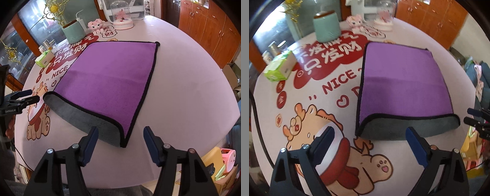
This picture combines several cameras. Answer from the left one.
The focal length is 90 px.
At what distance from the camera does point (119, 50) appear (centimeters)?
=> 27.6cm
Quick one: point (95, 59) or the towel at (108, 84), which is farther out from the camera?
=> point (95, 59)
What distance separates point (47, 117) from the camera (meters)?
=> 0.231m
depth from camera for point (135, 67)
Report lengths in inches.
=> 9.2in
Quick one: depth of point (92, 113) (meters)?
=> 0.196m
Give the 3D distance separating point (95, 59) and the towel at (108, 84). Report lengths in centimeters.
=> 12.6cm
